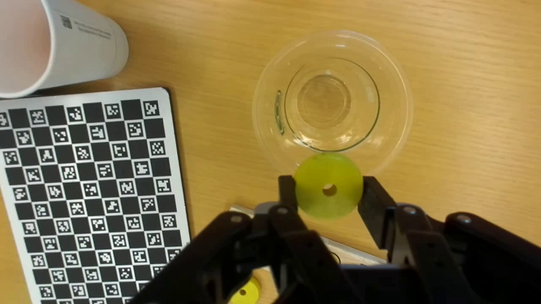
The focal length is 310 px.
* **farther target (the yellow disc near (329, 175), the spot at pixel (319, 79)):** the spot at pixel (319, 79)
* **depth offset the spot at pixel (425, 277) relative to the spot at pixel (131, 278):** -0.268 m
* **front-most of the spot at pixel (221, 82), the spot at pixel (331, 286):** the spot at pixel (331, 286)
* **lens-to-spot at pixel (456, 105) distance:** 0.274 m
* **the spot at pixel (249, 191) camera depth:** 0.320 m
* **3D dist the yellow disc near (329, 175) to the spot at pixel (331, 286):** 0.086 m
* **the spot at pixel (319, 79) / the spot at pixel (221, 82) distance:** 0.093 m
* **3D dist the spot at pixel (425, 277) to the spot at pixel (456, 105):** 0.241 m
